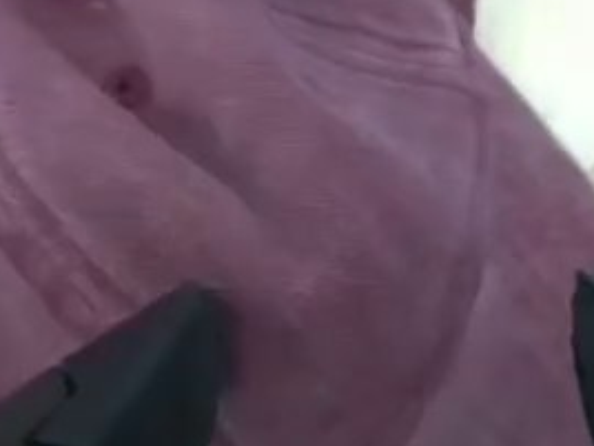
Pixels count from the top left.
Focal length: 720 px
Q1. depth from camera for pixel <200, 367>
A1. about 9.4 cm

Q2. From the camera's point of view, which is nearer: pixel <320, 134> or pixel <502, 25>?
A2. pixel <320, 134>

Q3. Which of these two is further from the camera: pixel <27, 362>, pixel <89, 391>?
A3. pixel <27, 362>

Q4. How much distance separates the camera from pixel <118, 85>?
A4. about 11.3 cm

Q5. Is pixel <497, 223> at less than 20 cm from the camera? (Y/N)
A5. Y

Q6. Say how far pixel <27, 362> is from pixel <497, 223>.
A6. about 7.6 cm

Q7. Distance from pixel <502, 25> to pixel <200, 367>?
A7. about 10.6 cm

